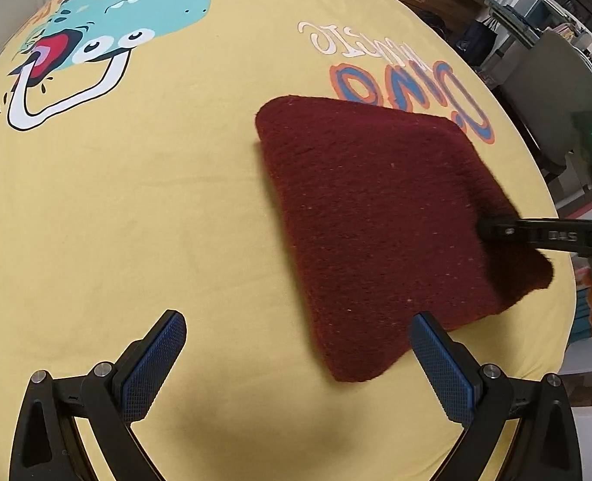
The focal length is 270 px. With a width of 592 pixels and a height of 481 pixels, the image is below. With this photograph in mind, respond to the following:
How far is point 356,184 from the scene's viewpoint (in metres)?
0.190

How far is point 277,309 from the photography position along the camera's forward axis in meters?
0.183

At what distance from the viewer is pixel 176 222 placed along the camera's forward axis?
0.613 ft

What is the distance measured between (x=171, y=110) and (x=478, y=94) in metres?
0.534

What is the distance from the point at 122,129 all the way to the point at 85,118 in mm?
61

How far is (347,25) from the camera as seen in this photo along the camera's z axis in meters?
0.349

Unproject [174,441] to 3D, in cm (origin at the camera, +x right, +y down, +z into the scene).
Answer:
(-8.8, 14.7, 13.8)

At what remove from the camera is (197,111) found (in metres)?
0.219

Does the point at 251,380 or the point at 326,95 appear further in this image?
the point at 326,95

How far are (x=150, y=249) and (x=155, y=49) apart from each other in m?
0.274

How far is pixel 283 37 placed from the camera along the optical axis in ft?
0.953

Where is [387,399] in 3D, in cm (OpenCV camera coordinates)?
(7.2, 12.6, 17.5)

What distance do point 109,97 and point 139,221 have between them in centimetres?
16.5

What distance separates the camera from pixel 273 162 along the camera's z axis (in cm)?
20.1

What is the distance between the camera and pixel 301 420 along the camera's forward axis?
16.1 centimetres

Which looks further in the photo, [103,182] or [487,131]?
[487,131]

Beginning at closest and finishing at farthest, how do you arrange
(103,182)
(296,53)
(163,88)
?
(103,182), (163,88), (296,53)

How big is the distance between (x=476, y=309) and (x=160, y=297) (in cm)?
25.3

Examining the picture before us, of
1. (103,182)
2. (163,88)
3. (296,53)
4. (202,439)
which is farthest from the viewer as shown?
(296,53)

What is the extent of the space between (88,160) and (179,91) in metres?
0.115

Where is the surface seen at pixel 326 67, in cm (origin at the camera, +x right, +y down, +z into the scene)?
(3.8, -21.2, 27.7)

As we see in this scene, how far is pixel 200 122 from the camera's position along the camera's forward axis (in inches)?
8.50
